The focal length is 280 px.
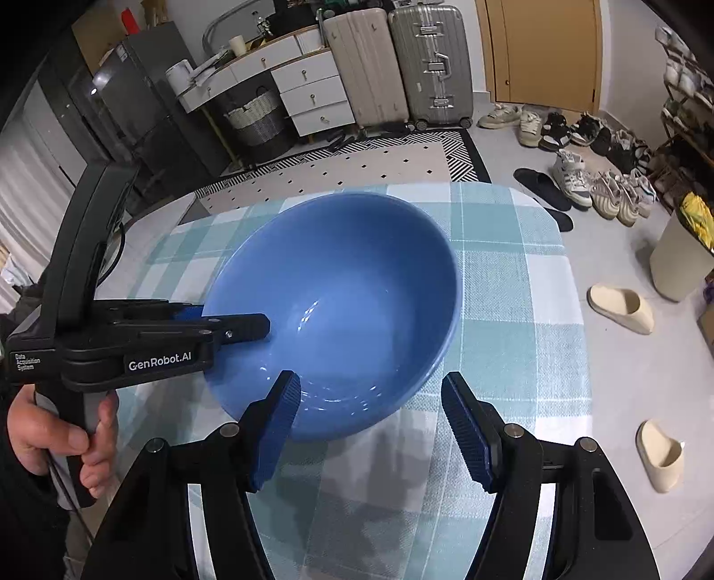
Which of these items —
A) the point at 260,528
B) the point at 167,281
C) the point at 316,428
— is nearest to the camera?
the point at 316,428

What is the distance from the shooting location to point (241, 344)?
18.3 centimetres

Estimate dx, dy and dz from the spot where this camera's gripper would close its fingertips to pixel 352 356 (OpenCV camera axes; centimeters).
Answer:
(-1.3, -0.2, 6.8)

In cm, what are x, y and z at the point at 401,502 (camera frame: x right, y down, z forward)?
(2.3, 13.4, 15.5)

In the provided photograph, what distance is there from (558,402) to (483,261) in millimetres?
139

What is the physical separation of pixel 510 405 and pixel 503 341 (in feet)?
0.167

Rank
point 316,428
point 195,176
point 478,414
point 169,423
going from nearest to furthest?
point 478,414, point 316,428, point 169,423, point 195,176

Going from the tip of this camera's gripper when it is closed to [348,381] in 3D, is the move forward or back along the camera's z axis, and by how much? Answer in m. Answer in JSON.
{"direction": "forward", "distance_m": 0.057}

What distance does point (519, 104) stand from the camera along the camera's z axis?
129.5 centimetres

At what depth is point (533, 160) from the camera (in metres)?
0.946

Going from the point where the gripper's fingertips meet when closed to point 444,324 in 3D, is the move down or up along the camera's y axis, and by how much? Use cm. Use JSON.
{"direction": "up", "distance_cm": 2.9}

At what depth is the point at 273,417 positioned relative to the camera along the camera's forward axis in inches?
3.38

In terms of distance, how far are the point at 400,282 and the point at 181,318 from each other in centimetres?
16.3

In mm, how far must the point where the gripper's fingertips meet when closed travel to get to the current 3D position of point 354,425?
25

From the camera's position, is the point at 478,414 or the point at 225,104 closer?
the point at 478,414

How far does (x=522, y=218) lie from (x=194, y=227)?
515 mm

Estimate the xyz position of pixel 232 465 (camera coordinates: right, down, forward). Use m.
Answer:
(-0.039, 0.044, 0.062)

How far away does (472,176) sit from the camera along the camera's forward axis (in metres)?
0.953

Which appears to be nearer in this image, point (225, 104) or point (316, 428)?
point (316, 428)

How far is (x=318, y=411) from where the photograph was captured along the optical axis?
162 mm

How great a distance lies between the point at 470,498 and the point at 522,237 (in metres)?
0.235

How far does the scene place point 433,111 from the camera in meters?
1.126

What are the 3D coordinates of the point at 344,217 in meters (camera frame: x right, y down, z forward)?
(-0.019, -0.069, 0.197)

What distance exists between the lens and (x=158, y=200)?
1.757 meters

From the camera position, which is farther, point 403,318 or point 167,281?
point 167,281

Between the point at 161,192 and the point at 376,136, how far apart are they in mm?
1850

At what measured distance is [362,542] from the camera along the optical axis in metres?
0.143
